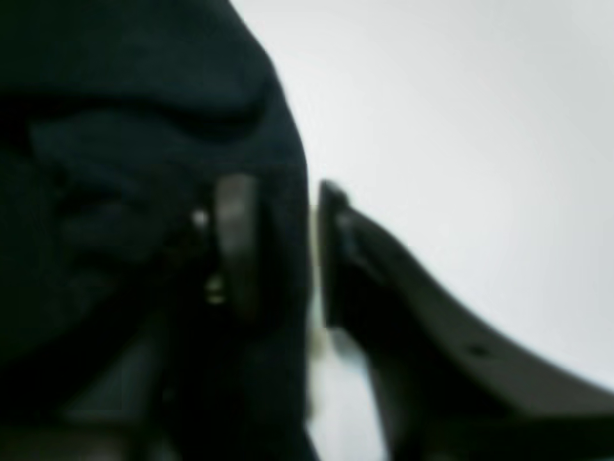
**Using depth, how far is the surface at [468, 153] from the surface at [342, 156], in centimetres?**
5 cm.

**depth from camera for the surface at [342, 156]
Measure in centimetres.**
13 cm.

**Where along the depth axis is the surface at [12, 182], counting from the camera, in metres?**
0.11 m.

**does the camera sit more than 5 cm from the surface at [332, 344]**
Yes.

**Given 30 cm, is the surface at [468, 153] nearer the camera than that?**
Yes.

